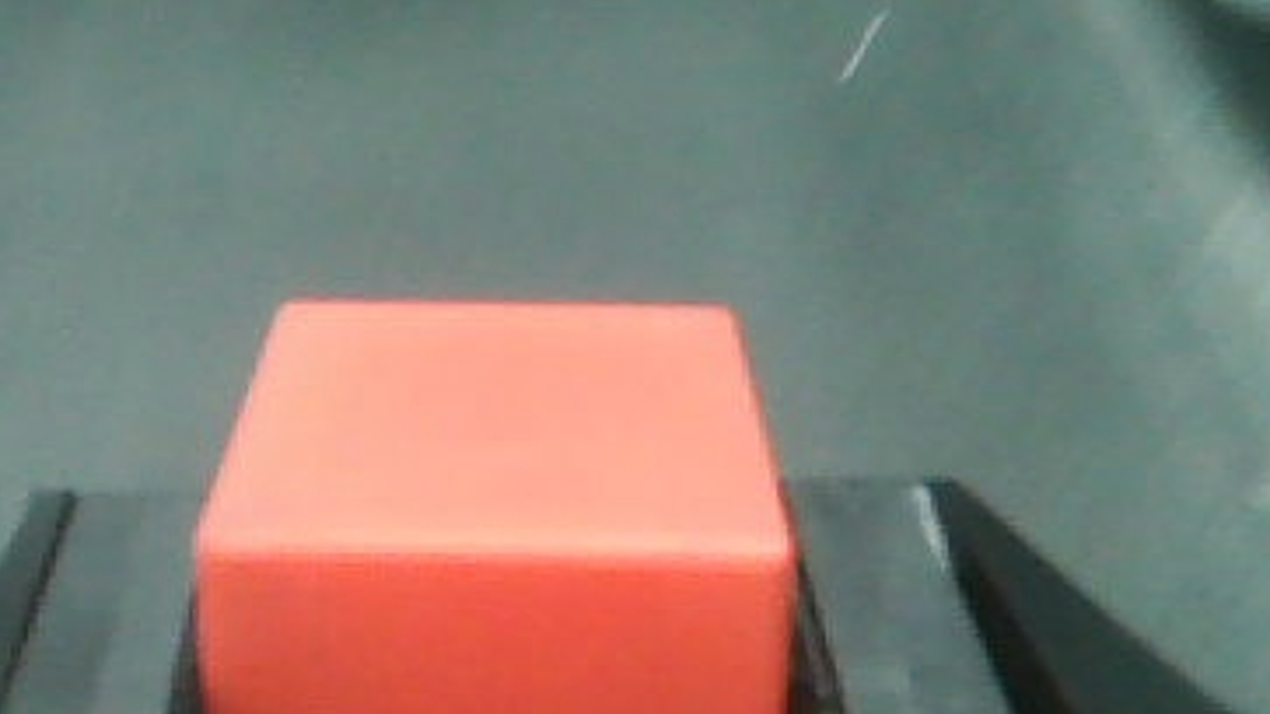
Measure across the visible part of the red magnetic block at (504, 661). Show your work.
Physical span ≈ 3.3 cm
Edge pixels: (200, 657), (784, 665)
Span in pixels = √((784 - 200)² + (665 - 657)²) = 584 px
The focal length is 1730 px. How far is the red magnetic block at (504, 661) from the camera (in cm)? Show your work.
Distance = focal length × physical span / span in pixels = 1730 × 3.3 / 584 = 9.8 cm
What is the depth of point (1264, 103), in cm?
58.1
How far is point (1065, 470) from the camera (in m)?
0.44
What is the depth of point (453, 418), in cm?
11.0
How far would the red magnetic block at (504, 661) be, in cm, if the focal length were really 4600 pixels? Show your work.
Distance = focal length × physical span / span in pixels = 4600 × 3.3 / 584 = 26.0 cm
